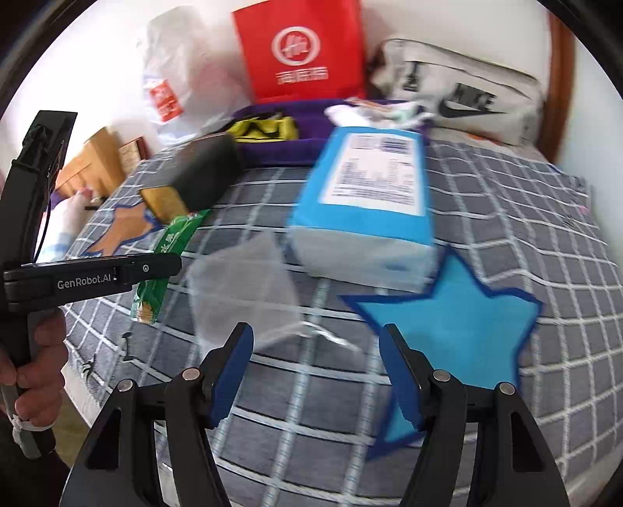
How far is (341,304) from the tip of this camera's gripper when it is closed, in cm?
4.0

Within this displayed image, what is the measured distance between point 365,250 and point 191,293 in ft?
0.490

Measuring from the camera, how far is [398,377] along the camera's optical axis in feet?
0.273

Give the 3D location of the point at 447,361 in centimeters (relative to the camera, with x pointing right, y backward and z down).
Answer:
(8.3, -12.7, 6.0)

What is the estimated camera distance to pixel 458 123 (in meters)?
0.323

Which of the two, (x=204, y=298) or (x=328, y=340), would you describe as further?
(x=204, y=298)

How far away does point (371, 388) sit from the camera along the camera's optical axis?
0.128 m

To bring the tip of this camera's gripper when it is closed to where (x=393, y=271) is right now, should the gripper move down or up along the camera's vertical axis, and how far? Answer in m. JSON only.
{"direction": "up", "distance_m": 0.033}

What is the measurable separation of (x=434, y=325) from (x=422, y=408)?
0.311 feet

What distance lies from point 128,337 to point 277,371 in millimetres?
152

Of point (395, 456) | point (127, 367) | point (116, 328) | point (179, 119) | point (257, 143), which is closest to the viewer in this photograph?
point (395, 456)

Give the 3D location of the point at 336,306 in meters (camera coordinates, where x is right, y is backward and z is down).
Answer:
(0.014, -0.164, 0.028)

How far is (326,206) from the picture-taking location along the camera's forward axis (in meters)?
0.147

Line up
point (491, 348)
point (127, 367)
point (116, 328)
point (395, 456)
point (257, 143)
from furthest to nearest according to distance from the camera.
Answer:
point (257, 143), point (116, 328), point (127, 367), point (491, 348), point (395, 456)

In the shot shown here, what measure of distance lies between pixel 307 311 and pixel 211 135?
0.863ft

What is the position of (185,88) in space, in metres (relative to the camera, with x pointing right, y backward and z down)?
(-0.251, -0.313, -0.338)

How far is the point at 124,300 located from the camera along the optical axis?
0.628 ft

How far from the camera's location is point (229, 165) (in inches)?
10.55

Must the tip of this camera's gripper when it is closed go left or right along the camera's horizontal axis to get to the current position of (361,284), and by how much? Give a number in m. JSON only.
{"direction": "right", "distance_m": 0.032}

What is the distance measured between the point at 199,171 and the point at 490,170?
37.7cm

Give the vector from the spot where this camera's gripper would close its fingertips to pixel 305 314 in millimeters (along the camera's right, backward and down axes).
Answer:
(-8, -33, -3)

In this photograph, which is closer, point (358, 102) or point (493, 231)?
point (493, 231)

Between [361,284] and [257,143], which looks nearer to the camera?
[361,284]

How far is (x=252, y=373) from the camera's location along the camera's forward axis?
5.63 inches

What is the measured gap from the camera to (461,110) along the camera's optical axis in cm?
29.9

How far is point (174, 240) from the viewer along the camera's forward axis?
17.6 cm

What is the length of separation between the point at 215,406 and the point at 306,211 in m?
0.119
